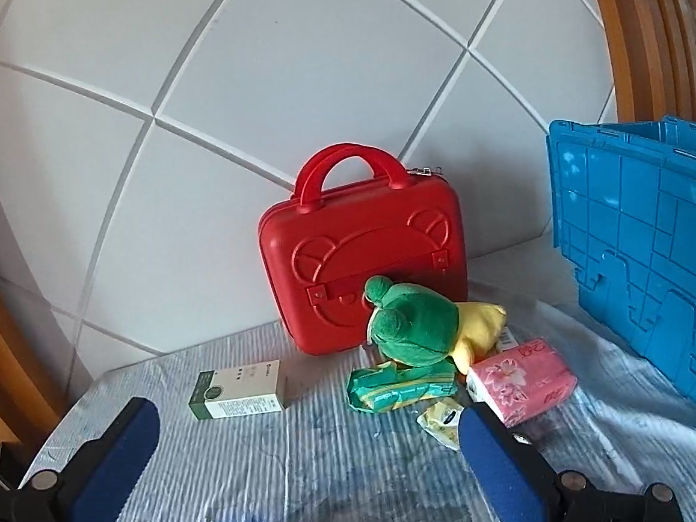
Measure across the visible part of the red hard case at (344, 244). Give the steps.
Real size ~ 28.4 cm
Endpoints: (266, 271), (459, 207)
Size in the image = sqrt((459 - 266)**2 + (271 - 207)**2) = 203 px
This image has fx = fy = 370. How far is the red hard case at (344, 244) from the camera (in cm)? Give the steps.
Depth = focal length * real size / size in the image = 370 * 28.4 / 203 = 51.8 cm
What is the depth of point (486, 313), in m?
0.442
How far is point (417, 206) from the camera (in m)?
0.468
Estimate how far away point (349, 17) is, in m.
0.494
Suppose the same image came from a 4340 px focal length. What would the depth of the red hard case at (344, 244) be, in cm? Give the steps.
Depth = focal length * real size / size in the image = 4340 * 28.4 / 203 = 607.2 cm
